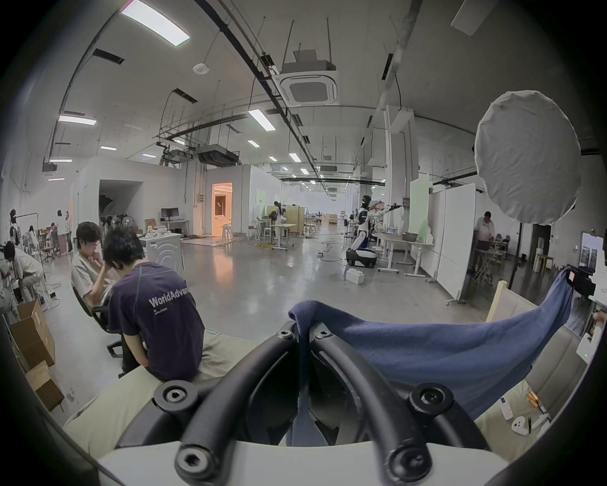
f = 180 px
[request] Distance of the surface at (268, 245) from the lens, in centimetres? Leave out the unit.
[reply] 564.8
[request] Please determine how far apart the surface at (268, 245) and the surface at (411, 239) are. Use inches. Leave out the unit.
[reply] 160.7
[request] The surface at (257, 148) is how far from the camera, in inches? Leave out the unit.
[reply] 280.7
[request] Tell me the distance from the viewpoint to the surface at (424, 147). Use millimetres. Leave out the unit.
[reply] 5081
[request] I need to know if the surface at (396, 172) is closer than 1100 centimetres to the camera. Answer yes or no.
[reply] yes
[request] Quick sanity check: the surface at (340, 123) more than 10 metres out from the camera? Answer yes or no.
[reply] no
